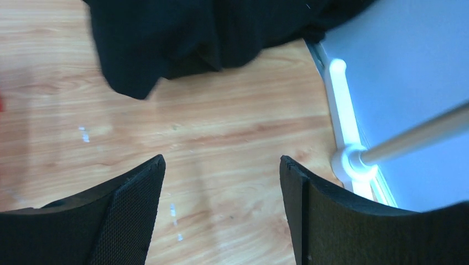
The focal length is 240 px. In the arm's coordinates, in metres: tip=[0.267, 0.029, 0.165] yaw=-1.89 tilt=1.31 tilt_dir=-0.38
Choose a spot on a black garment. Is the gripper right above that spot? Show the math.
Black garment: pixel (182, 33)
Spot straight below the gripper: (196, 201)
Gap right in the image: about -0.034 m
Gap up in the image: about 0.096 m
Image right, in the arm's axes = (cos(yaw), sin(yaw)) = (cos(-1.89), sin(-1.89)) = (-0.314, -0.949)
Image up, in the arm's axes = (-sin(yaw), cos(yaw)) = (0.949, -0.314)
Move = gap right * image right + gap up * image up = -0.034 * (-0.314, -0.949) + 0.096 * (0.949, -0.314) = (0.102, 0.002) m
Goal = tip + move = (0.267, 0.029) + (0.102, 0.002) = (0.369, 0.031) m
Length of the move = sqrt(0.102^2 + 0.002^2) = 0.102 m
Lined up (within 0.02 m)? 0.102 >= 0.02, so no
